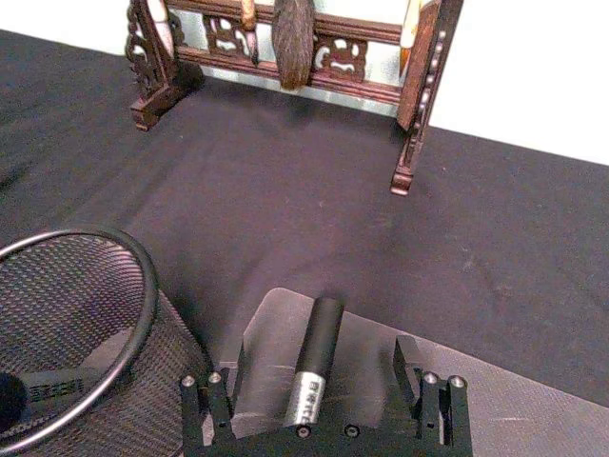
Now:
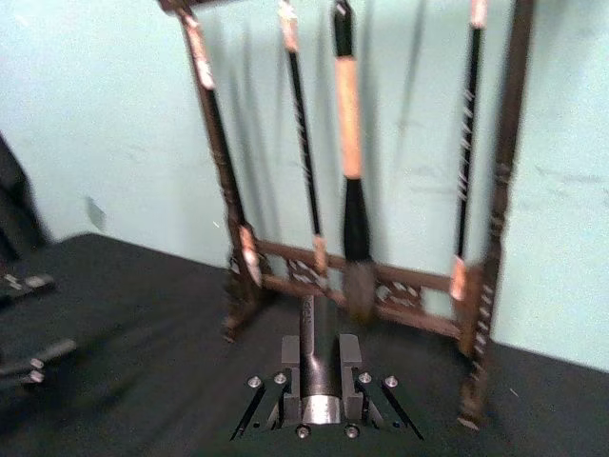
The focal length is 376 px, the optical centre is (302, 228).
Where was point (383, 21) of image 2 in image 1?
out of view
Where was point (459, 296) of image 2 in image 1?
[409, 44]
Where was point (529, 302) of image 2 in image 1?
[476, 71]
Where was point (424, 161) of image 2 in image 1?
out of view
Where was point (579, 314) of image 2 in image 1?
[523, 82]
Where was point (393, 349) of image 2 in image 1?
[328, 132]
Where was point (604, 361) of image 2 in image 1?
[532, 135]
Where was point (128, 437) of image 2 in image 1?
[27, 222]
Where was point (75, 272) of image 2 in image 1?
out of view
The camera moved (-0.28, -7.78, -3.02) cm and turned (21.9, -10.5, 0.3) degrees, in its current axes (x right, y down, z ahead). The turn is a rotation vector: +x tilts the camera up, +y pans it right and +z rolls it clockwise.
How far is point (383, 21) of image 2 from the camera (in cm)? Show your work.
In image 1: out of view, so can't triangulate
Depth by eye ≈ 28.4 cm
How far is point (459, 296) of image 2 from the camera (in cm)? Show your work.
In image 1: (409, 44)
Lens distortion: small
With the camera's turn undone = (409, 44) rotated by (-21.9, 10.5, -0.3) degrees = (473, 194)
Shift in y = 194 - 296 = -102 px
Pixels from centre = 194 - 228 = -34 px
Depth = (focal length * move down - pixels from centre * move ahead) / shift = (376 * (-7.78) - (-34) * (-3.02)) / (-102) = (-2925.28 - 102.68) / (-102) = -3027.96 / (-102) = 29.7 cm
